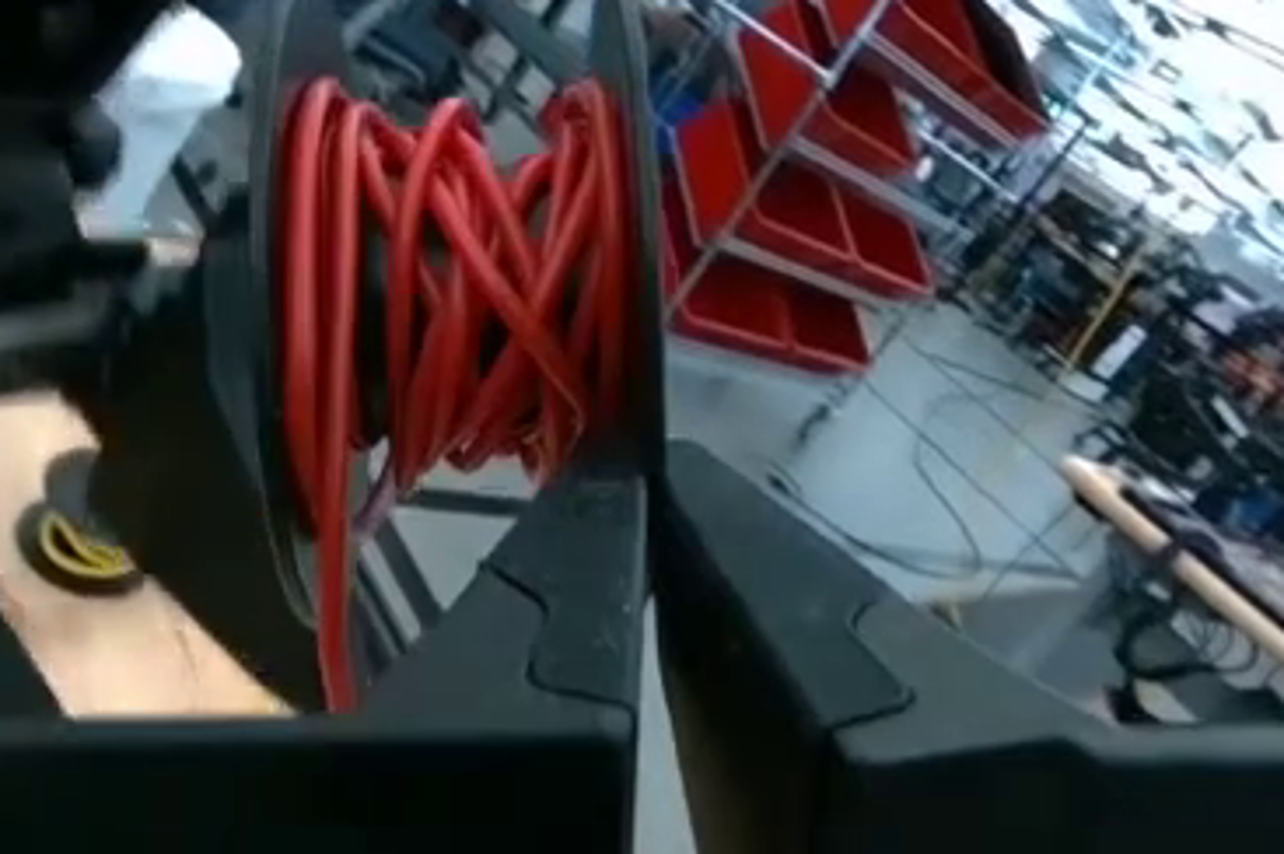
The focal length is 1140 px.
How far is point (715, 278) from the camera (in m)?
3.34
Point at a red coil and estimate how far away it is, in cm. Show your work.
Position in the image: (509, 257)
Endpoints: (285, 395), (621, 395)
Span in pixels = 621 - 285 = 336 px
True span ≈ 3.2 cm
Distance = focal length × true span / span in pixels = 1140 × 3.2 / 336 = 10.9 cm
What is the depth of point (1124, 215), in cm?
460.1
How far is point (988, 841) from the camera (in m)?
0.04
